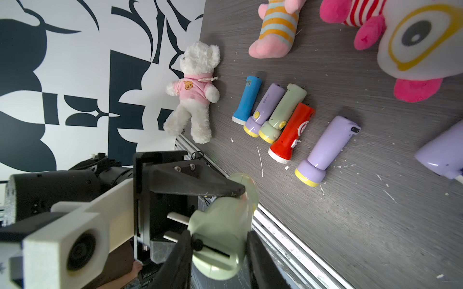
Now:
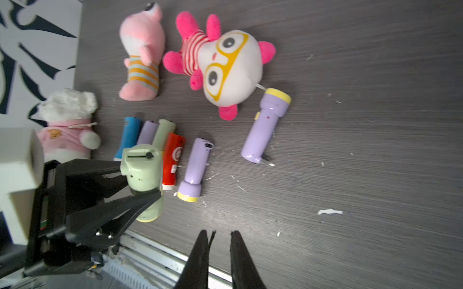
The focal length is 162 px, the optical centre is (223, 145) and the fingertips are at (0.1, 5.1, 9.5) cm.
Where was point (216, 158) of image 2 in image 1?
[357, 146]
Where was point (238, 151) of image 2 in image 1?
[403, 147]
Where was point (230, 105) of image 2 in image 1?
[428, 80]
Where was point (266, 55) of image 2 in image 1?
out of view
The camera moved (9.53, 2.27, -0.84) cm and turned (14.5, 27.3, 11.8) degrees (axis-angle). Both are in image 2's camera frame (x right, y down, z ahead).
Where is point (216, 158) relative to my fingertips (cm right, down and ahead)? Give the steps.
Match in image 1: (357, 146)
Lens distortion: small
Corrected for the turn = (357, 146) rotated by (-14.5, -27.3, -11.8) degrees = (261, 168)
Disparity in x = 261 - 216 = 45 px
Pixels from centre = 261 - 223 = 38 px
Depth = (focal length * move right - pixels from centre * move ahead) / disparity = (162 * 9.53 - 38 * (-0.84)) / 45 = (1543.86 - (-31.92)) / 45 = 1575.78 / 45 = 35.0 cm
Right of the camera: about -1.5 cm
Down from the camera: about 2.6 cm
From the fingertips = (right, down, depth) - fingertips = (-1.5, 2.6, 35.0) - (0.1, 5.1, 9.5) = (-1.6, -2.5, 25.5) cm
Between the fingers? no
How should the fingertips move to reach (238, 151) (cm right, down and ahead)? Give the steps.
Match in image 1: (403, 147)
Lens distortion: small
Corrected for the turn = (403, 147) rotated by (-14.5, -27.3, -11.8) degrees = (287, 162)
Disparity in x = 287 - 238 = 49 px
Pixels from centre = 287 - 223 = 64 px
Depth = (focal length * move right - pixels from centre * move ahead) / disparity = (162 * 9.53 - 64 * (-0.84)) / 49 = (1543.86 - (-53.76)) / 49 = 1597.62 / 49 = 32.6 cm
Right of the camera = (x - centre x) * depth / focal length = (238 - 223) * 32.6 / 162 = 3.0 cm
Down from the camera = (y - centre y) * depth / focal length = (151 - 145) * 32.6 / 162 = 1.2 cm
From the fingertips = (right, down, depth) - fingertips = (3.0, 1.2, 32.6) - (0.1, 5.1, 9.5) = (2.9, -3.9, 23.1) cm
Between the fingers? no
